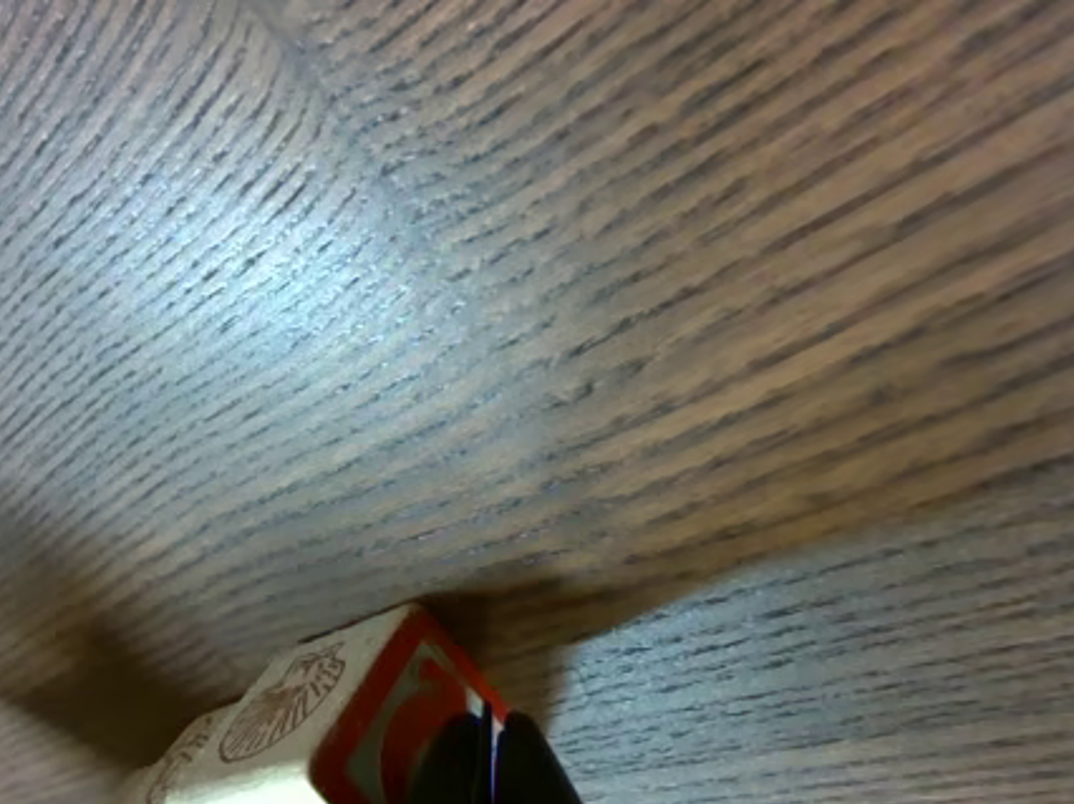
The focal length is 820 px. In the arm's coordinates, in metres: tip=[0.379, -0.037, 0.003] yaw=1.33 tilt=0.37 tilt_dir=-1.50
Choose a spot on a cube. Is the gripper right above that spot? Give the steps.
Cube: pixel (293, 785)
Going straight down, the gripper lands at: (530, 665)
Gap right in the picture ≈ -0.016 m
Gap up in the picture ≈ 0.004 m
Picture right, in the arm's axes = (cos(yaw), sin(yaw)) = (cos(1.33), sin(1.33)) = (0.238, 0.971)
Picture up, in the arm's axes = (-sin(yaw), cos(yaw)) = (-0.971, 0.238)
Move = gap right × picture right + gap up × picture up = -0.016 × (0.238, 0.971) + 0.004 × (-0.971, 0.238) = (-0.008, -0.015) m
Goal = tip + move = (0.379, -0.037) + (-0.008, -0.015) = (0.371, -0.052) m
Length of the move = √((-0.008)² + (-0.015)²) = 0.017 m
Lined up (within 0.02 m)? 0.017 < 0.02, so yes
